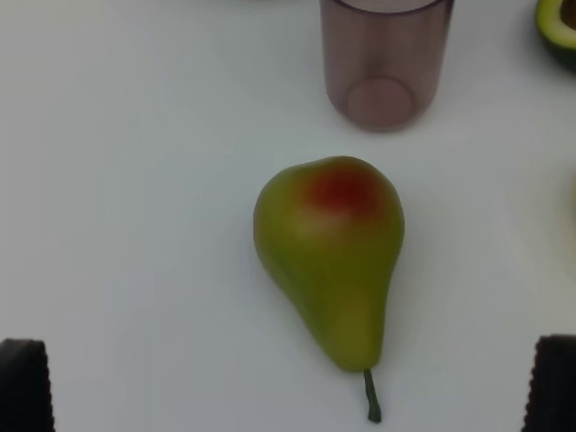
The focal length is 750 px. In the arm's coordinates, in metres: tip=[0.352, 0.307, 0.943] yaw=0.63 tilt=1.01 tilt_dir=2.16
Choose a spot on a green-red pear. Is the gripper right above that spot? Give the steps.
Green-red pear: at (329, 248)
Where the gripper would land: below the image
Offset right in the image ≈ 0.035 m
Offset up in the image ≈ 0.117 m
Image right, in the arm's axes = (cos(yaw), sin(yaw)) = (cos(0.63), sin(0.63)) = (0.808, 0.589)
Image up, in the arm's axes = (-sin(yaw), cos(yaw)) = (-0.589, 0.808)
Move = offset right * image right + offset up * image up = 0.035 * (0.808, 0.589) + 0.117 * (-0.589, 0.808) = (-0.041, 0.115) m
New position = tip + move = (0.352, 0.307) + (-0.041, 0.115) = (0.311, 0.422) m
Length of the move = sqrt((-0.041)^2 + 0.115^2) = 0.122 m
Lined up (within 0.02 m)? 0.122 >= 0.02, so no
